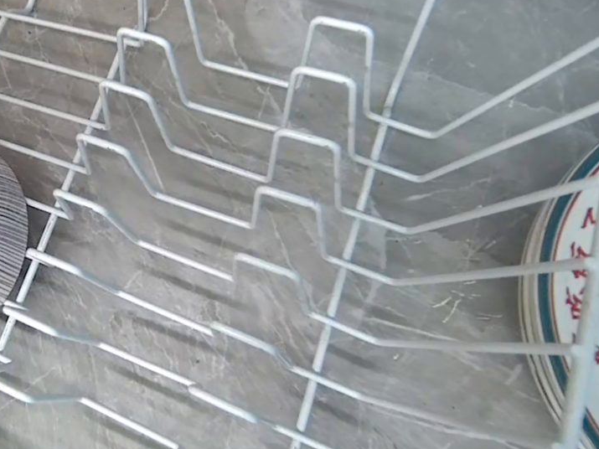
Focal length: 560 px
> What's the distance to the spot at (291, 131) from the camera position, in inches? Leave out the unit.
12.1
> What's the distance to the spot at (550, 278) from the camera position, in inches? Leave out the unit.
11.0
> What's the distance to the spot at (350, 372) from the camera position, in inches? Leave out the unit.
11.8
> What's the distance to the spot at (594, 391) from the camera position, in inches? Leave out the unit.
10.7
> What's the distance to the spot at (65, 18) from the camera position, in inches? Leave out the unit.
13.1
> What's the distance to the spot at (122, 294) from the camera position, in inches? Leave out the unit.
11.5
